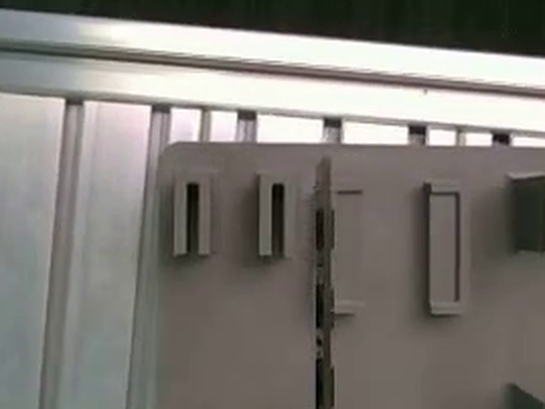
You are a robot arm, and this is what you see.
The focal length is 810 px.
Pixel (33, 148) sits 36.3 cm from the camera.
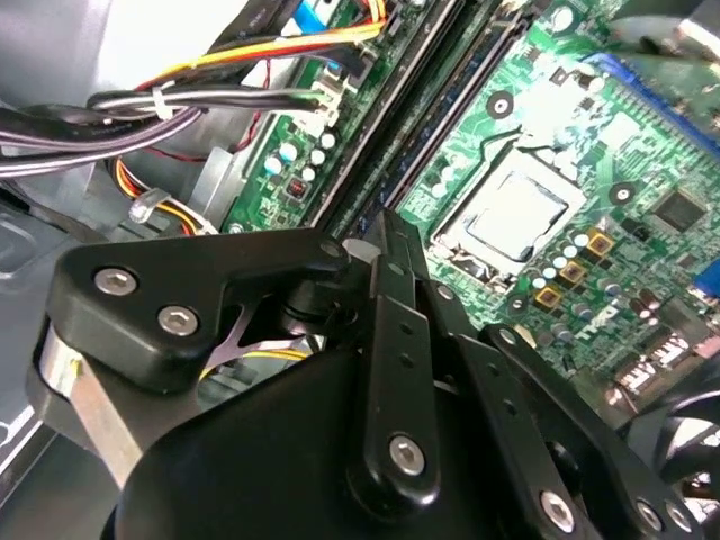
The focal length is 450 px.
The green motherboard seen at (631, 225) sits 21.7 cm from the camera.
